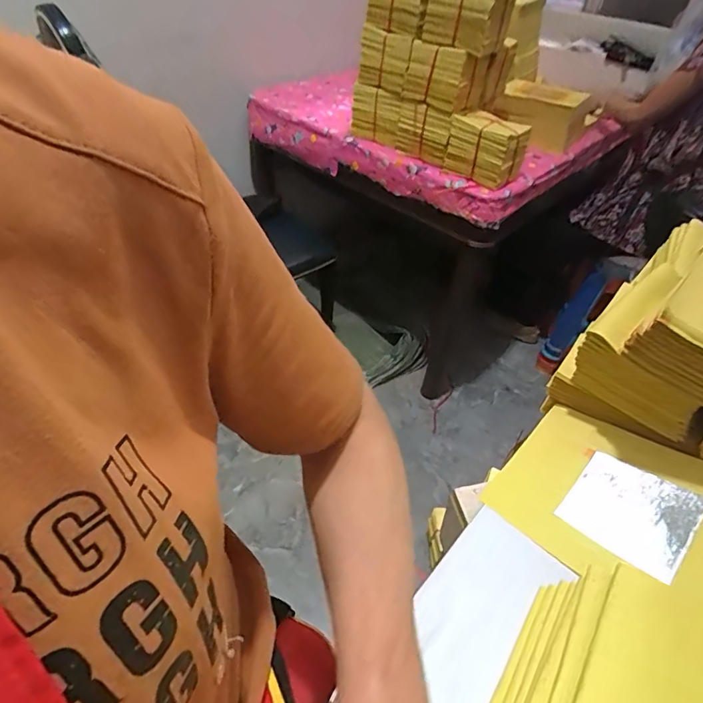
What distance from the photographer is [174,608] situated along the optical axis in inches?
6.82

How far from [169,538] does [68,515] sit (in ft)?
0.133

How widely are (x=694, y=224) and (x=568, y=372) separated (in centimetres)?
36.0

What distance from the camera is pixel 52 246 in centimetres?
14.6

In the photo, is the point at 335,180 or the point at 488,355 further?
the point at 488,355

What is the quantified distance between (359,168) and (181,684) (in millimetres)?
1456

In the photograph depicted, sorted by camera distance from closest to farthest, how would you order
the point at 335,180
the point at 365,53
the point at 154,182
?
the point at 154,182
the point at 365,53
the point at 335,180

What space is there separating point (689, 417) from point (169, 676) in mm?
486

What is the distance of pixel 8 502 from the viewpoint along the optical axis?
0.444 feet

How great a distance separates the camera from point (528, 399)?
1.818 metres

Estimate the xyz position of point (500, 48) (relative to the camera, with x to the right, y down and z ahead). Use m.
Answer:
(0.366, -0.741, 1.169)

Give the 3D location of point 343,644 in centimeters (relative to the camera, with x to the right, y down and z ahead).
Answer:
(-0.4, 15.3, 25.0)

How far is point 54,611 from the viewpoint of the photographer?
0.468 ft

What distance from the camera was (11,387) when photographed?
0.441 feet

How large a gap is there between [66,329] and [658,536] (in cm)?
50.7

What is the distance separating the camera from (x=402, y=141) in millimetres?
1372

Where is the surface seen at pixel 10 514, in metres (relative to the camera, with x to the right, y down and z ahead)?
(-0.097, 0.046, 0.136)

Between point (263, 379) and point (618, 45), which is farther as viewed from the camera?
point (618, 45)

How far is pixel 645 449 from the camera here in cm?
50.4

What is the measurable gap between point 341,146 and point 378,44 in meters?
0.289

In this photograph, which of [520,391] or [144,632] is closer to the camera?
[144,632]

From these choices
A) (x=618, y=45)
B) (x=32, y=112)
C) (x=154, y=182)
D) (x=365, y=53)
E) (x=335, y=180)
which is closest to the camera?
(x=32, y=112)

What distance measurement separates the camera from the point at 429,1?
117.4 centimetres
